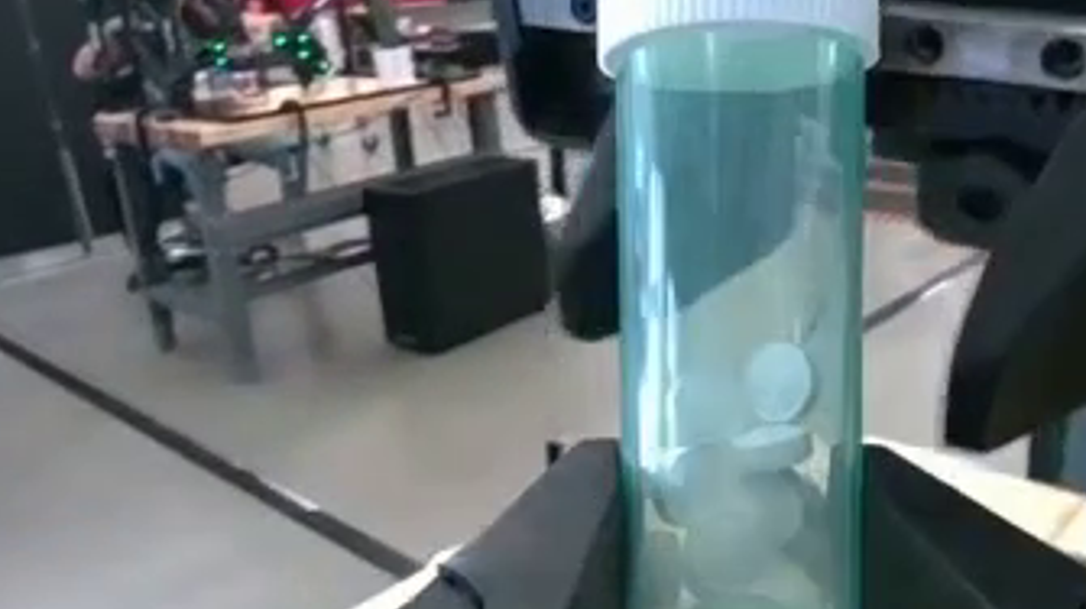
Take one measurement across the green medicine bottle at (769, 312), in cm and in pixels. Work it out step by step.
Real span: about 2.2 cm
Opposite edges: (620, 312), (857, 312)
Span in pixels = 857 - 620 = 237 px
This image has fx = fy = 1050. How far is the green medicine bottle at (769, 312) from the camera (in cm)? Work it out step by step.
Depth = focal length * real span / span in pixels = 1050 * 2.2 / 237 = 9.7 cm
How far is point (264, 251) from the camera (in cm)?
383.2
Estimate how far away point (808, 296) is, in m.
0.096
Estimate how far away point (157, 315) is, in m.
3.794
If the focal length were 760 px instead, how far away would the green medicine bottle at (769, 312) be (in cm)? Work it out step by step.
Depth = focal length * real span / span in pixels = 760 * 2.2 / 237 = 7.1 cm
